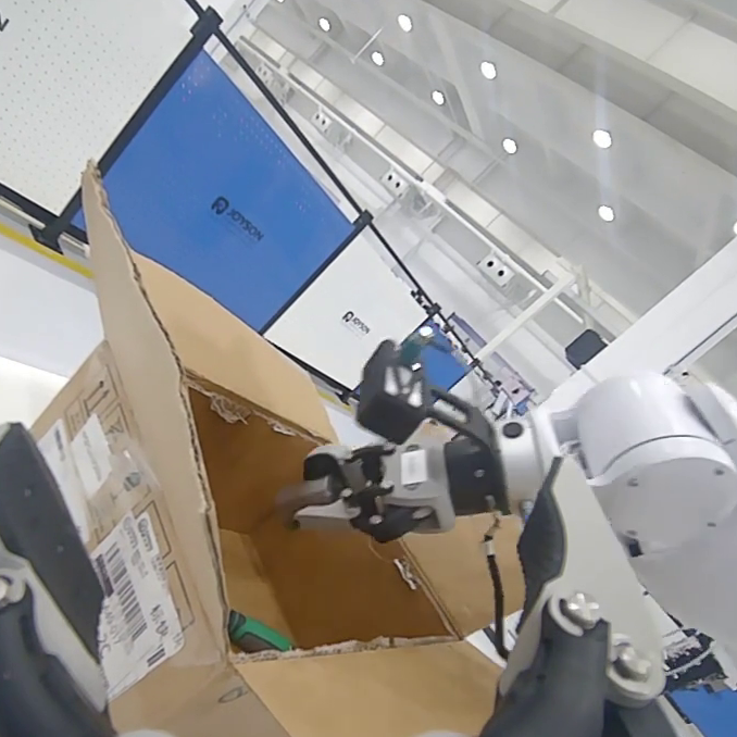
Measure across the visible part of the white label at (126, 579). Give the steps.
Actual size: about 7.8 cm
Edges: (114, 528), (148, 672)
Apparent size = sqrt((148 - 114)^2 + (672 - 528)^2) = 148 px
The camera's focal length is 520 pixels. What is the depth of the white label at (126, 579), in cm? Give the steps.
Distance = focal length * actual size / apparent size = 520 * 7.8 / 148 = 27.4 cm
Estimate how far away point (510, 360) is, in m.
7.28
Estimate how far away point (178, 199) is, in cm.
247.5
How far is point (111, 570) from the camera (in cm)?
27.7
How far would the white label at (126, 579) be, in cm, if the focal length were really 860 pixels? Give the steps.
Distance = focal length * actual size / apparent size = 860 * 7.8 / 148 = 45.3 cm
